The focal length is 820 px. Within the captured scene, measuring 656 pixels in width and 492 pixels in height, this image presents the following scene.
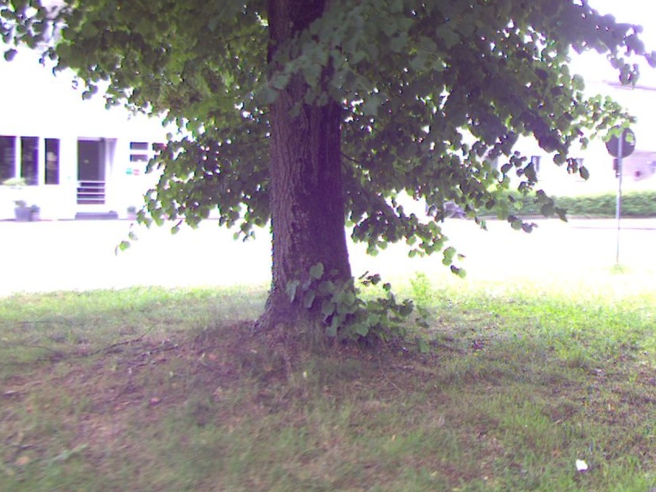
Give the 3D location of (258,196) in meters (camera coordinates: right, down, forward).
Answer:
(-0.62, -0.44, 7.73)

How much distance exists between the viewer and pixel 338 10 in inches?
202

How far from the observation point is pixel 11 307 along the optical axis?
902 cm

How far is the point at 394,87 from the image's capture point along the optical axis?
21.8 ft

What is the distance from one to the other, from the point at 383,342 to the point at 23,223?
20.8 m

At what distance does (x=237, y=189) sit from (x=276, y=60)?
6.65 ft

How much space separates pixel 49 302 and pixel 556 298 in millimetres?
6001

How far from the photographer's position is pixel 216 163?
307 inches

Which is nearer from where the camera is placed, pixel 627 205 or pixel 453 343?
pixel 453 343

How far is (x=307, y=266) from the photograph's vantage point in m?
6.54

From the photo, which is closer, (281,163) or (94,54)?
(281,163)

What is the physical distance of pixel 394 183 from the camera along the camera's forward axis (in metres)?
7.58

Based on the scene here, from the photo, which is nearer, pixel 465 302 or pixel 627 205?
pixel 465 302

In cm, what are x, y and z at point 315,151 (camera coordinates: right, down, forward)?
(-9, -73, 666)

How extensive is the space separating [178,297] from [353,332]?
4.06 m

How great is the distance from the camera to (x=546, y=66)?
730 centimetres

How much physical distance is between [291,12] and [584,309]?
5.19 metres

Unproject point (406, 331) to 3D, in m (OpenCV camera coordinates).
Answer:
(0.71, 0.72, 7.24)

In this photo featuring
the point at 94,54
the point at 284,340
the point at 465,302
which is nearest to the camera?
the point at 284,340

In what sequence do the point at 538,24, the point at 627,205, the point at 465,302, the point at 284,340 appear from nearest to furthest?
the point at 538,24
the point at 284,340
the point at 465,302
the point at 627,205

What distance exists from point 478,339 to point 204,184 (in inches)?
117

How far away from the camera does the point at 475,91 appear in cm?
544

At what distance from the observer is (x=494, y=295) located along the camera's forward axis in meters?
10.3
